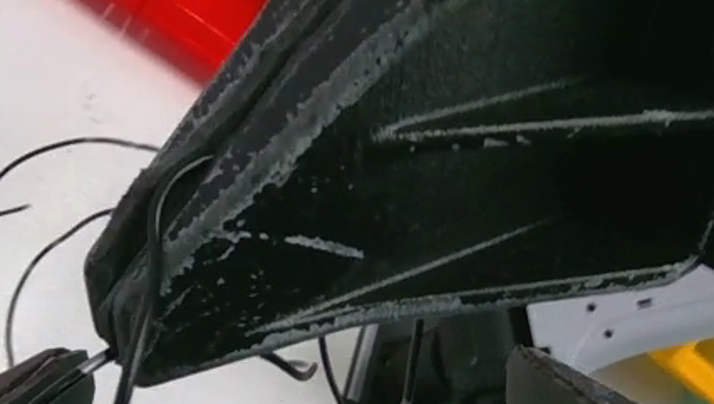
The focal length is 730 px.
Of pixel <290, 121> and pixel <17, 322>, the camera is farther from pixel <17, 322>.
Of pixel <139, 104> and pixel <329, 17>, the camera is farther from pixel <139, 104>.
The distance from the camera to pixel <411, 205> is 3.6 inches.
The camera sees pixel <605, 183> at a depth of 4.3 inches.
